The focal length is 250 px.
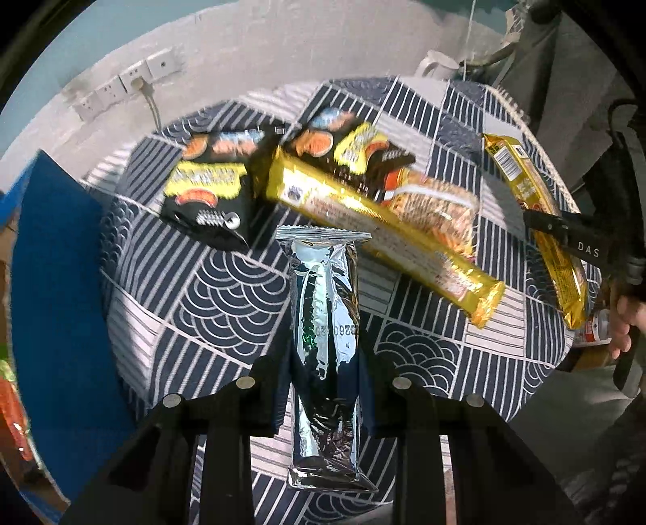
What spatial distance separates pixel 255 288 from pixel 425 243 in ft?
0.417

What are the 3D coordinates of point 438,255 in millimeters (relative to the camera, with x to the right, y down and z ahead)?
(82, -12, 160)

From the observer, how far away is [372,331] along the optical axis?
184 mm

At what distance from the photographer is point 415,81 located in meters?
0.254

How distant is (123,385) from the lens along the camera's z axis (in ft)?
0.481

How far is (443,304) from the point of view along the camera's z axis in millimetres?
195

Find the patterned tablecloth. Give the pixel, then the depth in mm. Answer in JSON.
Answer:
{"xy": [210, 307], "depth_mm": 167}

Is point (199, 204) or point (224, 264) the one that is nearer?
point (199, 204)

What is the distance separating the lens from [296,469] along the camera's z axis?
0.078 m

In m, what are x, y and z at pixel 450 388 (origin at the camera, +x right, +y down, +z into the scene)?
(0.105, 0.095, 0.166)

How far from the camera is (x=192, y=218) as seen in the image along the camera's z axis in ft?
0.506

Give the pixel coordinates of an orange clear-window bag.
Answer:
[436,198]

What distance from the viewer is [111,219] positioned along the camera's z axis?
6.94 inches

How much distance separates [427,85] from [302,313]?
36.5cm

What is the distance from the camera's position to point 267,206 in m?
0.201

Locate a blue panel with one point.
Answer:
(56, 307)

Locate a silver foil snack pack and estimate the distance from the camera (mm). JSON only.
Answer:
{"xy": [325, 323], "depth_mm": 99}

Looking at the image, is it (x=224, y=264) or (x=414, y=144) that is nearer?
(x=224, y=264)

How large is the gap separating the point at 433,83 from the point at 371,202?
0.937ft

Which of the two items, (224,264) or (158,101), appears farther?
(158,101)

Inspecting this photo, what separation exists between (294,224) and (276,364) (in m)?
0.134
